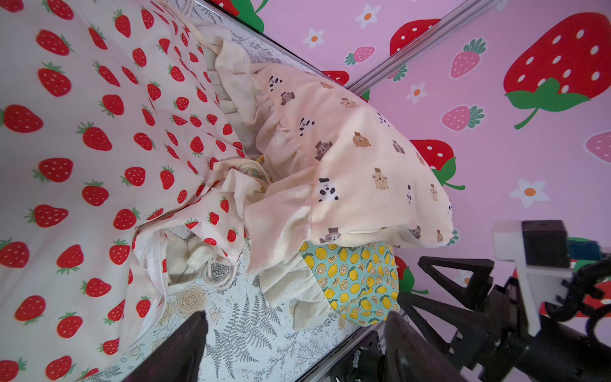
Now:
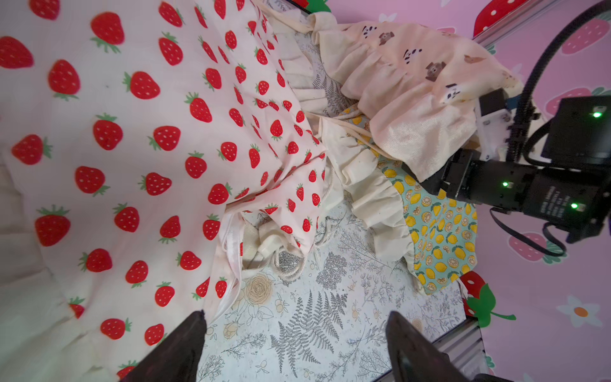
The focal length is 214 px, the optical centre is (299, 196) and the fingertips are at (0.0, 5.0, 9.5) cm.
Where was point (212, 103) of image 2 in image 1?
[112, 130]
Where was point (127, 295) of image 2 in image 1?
[19, 333]
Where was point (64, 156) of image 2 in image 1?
out of view
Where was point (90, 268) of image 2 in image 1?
out of view
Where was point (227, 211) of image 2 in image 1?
[141, 232]
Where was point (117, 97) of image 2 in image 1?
out of view
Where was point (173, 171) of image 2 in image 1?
[67, 202]
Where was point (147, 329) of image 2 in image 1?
[48, 364]
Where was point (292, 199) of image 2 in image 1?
[215, 212]
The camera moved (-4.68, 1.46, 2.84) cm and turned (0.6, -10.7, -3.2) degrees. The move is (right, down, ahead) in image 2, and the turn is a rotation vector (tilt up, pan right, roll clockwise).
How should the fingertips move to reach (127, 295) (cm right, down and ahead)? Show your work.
Same point in image 1: (19, 333)
Lens distortion: small
Without the rotation = (19, 333) rotated by (-0.6, 10.7, 3.2) degrees = (100, 298)
Shift in x = 100 - 127 = -27 px
Pixels from centre = 100 - 299 = -199 px
Depth = (focal length × move right - pixels from centre × move ahead) / shift = (214 × (-4.68) - (-199) × 2.84) / (-27) = (-1001.52 - (-565.16)) / (-27) = -436.36 / (-27) = 16.2 cm
Right of the camera ≈ -13.2 cm
Down from the camera ≈ 7.0 cm
From the fingertips = (right, down, depth) - fingertips = (-13.2, 7.0, 16.2) - (0.0, 5.0, 9.5) = (-13.2, 2.0, 6.7) cm
Is that point where the fingertips would close? no
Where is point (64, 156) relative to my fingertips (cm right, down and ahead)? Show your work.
Same point in image 1: out of view, so can't triangulate
Depth ≈ 12.7 cm
Right of the camera ≈ -14.1 cm
Down from the camera ≈ -2.3 cm
From the fingertips = (right, down, depth) - fingertips = (-14.1, -2.3, 12.7) - (0.0, 5.0, 9.5) = (-14.1, -7.3, 3.2) cm
Is that point where the fingertips would close? no
